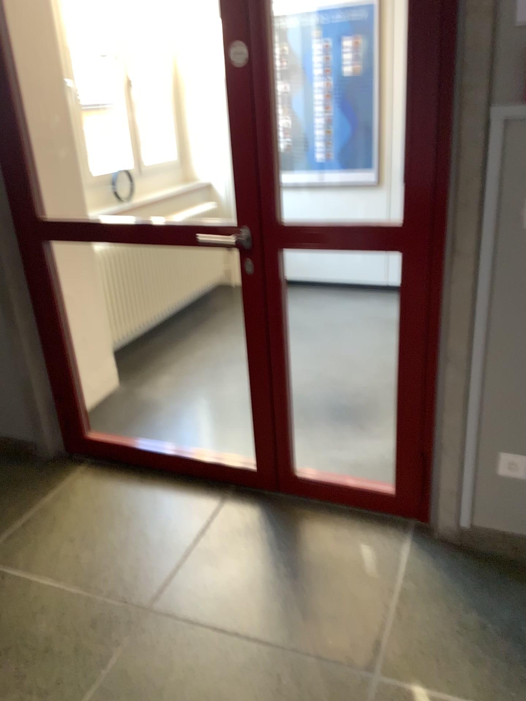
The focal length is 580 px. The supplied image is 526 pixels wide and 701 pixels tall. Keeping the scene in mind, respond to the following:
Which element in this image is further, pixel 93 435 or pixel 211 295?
pixel 211 295

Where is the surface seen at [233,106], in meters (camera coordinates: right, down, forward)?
(-0.10, -0.76, 1.85)

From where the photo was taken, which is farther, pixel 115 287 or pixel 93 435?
pixel 115 287

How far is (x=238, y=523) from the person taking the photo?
2.22m

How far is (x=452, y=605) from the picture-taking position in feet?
5.93

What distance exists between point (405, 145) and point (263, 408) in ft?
3.51

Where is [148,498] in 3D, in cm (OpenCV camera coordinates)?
(-48, 62, 240)

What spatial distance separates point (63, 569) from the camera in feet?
6.76

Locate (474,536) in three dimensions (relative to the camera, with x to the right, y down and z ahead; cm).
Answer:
(73, 65, 203)

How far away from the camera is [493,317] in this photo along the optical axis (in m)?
1.74

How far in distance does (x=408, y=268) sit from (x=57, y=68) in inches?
78.6

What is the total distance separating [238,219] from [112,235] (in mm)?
449

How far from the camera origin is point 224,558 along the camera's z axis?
205cm

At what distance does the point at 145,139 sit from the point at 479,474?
350 centimetres

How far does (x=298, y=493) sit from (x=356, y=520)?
253mm

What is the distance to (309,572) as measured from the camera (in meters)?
1.97

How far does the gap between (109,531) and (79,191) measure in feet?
5.77

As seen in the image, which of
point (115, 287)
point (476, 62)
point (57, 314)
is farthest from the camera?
point (115, 287)

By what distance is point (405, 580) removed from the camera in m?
1.91

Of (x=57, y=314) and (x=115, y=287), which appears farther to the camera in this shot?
(x=115, y=287)

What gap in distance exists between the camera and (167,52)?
448 cm

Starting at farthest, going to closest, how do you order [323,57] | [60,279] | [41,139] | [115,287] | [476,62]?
[323,57] → [115,287] → [60,279] → [41,139] → [476,62]

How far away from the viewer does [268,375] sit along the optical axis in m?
2.18
